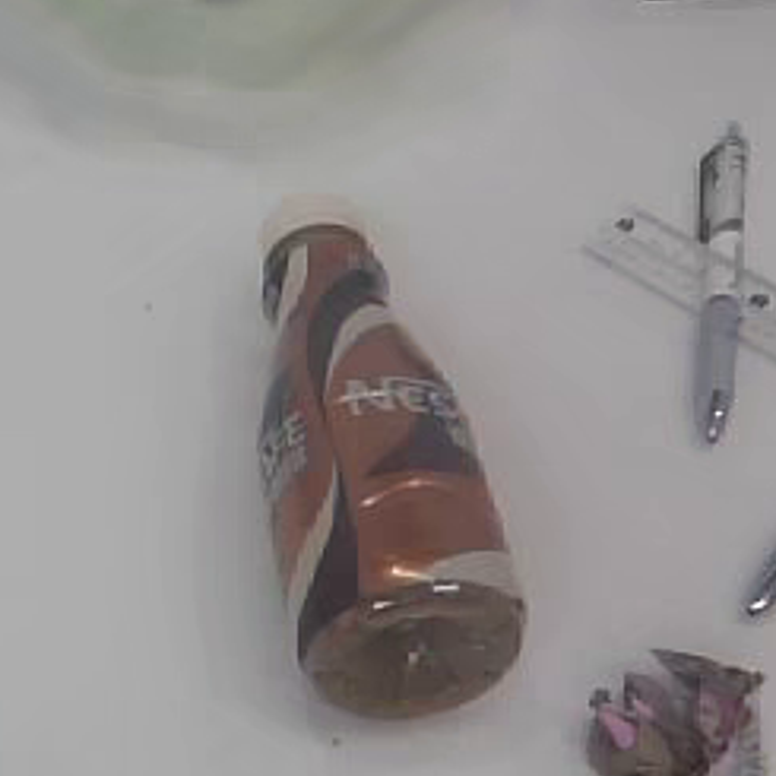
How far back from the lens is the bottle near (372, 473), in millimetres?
377 mm

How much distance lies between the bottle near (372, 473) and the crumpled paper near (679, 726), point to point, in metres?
0.097 m

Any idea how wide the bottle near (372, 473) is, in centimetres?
5.3 cm

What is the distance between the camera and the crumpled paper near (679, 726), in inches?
15.0 in

